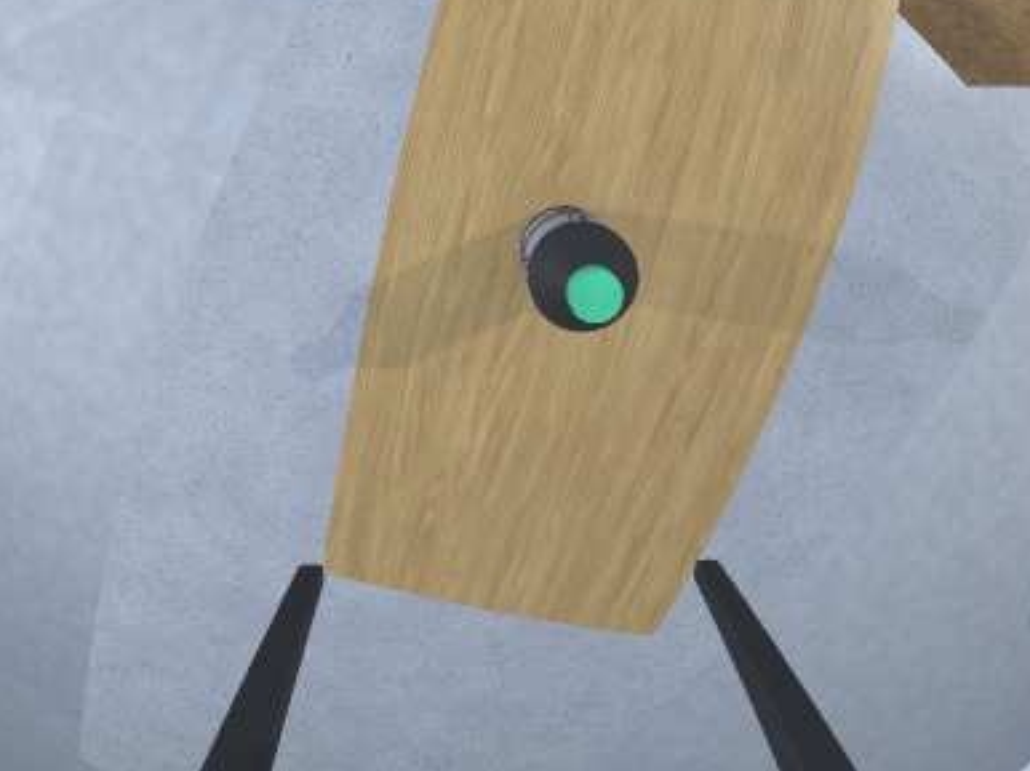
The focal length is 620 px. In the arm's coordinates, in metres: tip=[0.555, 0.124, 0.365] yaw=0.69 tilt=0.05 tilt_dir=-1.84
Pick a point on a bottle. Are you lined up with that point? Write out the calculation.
Bottle: at (577, 257)
Where the gripper would land: (496, 247)
Offset right in the picture ≈ 0.045 m
Offset up in the picture ≈ 0.017 m
Picture right, in the arm's axes = (cos(yaw), sin(yaw)) = (cos(0.69), sin(0.69)) = (0.771, 0.637)
Picture up, in the arm's axes = (-sin(yaw), cos(yaw)) = (-0.637, 0.771)
Move = offset right · picture right + offset up · picture up = 0.045 · (0.771, 0.637) + 0.017 · (-0.637, 0.771) = (0.024, 0.042) m
Target = tip + move = (0.555, 0.124) + (0.024, 0.042) = (0.579, 0.166) m
Length of the move = √(0.024² + 0.042²) = 0.048 m
Lined up (within 0.02 m)? 0.048 ≥ 0.02, so no
